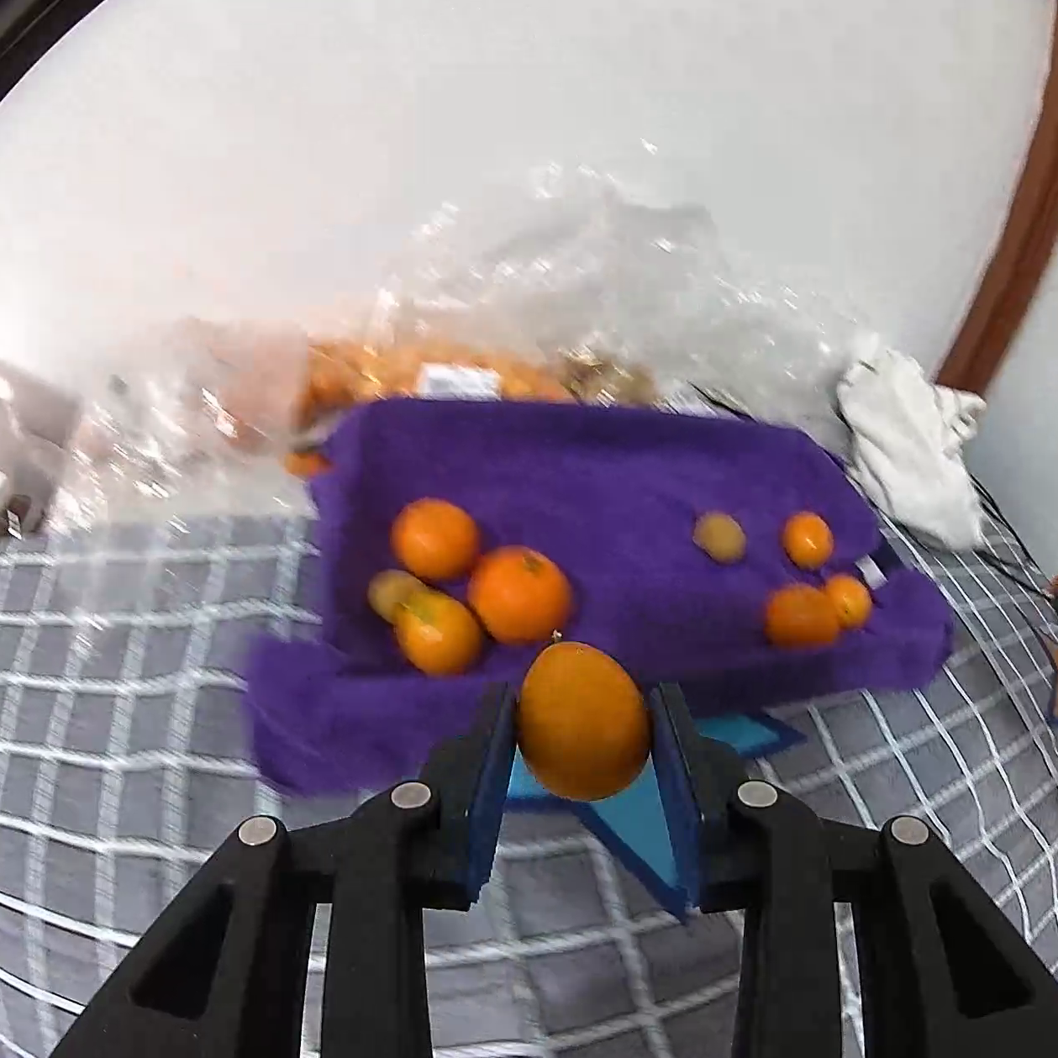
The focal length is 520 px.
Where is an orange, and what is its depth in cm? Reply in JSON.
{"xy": [582, 727], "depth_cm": 10.8}
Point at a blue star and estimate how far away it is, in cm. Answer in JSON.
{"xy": [629, 822], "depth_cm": 19.0}
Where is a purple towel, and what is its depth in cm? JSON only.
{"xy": [606, 492], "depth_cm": 32.6}
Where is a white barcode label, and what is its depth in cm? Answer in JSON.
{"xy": [438, 382], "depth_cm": 34.2}
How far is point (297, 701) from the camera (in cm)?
15.8
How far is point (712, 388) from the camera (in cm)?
39.1
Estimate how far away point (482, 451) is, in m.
0.321
